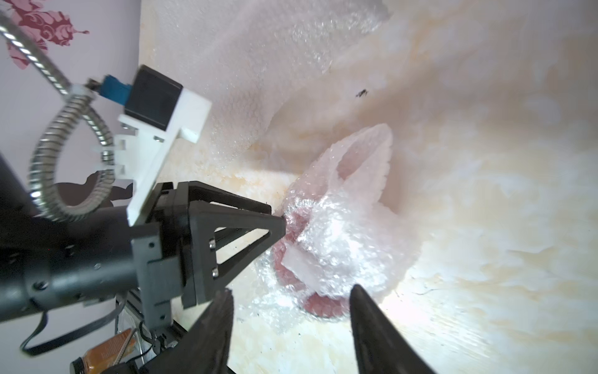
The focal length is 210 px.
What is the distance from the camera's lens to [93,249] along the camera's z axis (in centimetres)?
13.4

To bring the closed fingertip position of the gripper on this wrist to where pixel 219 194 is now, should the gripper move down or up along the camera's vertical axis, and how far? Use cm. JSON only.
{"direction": "up", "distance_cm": 3.9}

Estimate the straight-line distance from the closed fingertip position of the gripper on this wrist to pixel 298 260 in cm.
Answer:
7.5

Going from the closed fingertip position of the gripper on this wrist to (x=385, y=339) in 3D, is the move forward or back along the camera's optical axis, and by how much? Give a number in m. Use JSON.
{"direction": "back", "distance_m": 0.031}

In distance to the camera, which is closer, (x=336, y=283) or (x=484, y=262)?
(x=336, y=283)

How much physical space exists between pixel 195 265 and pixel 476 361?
0.25m

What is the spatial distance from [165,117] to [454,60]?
248 millimetres

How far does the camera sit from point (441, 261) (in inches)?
7.85

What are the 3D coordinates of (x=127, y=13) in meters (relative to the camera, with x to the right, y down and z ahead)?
(-0.405, -0.383, 0.514)

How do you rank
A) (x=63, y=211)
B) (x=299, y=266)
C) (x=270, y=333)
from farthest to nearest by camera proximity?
(x=270, y=333) > (x=299, y=266) > (x=63, y=211)

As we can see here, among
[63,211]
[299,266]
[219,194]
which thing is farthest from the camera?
[219,194]

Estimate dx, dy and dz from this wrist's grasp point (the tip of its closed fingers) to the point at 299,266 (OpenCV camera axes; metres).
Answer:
(0.005, 0.014, 0.073)

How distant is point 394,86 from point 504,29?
0.289 ft

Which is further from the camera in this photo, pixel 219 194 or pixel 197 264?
pixel 219 194

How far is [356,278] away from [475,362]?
0.15 m

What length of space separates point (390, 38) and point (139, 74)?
0.23m

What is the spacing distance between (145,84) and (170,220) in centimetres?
8.1

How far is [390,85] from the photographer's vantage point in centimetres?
22.1

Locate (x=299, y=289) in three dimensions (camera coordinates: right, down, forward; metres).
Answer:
(0.007, 0.088, 0.182)

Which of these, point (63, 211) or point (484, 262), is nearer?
point (63, 211)

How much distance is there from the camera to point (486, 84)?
182 millimetres

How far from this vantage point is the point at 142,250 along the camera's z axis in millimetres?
122

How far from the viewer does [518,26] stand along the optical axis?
17.2cm

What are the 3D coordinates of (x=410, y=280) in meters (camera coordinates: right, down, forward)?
(0.121, 0.095, 0.212)

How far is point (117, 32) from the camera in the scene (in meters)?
0.50

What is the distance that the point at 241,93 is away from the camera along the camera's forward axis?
327 mm

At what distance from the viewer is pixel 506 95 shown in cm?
17.6
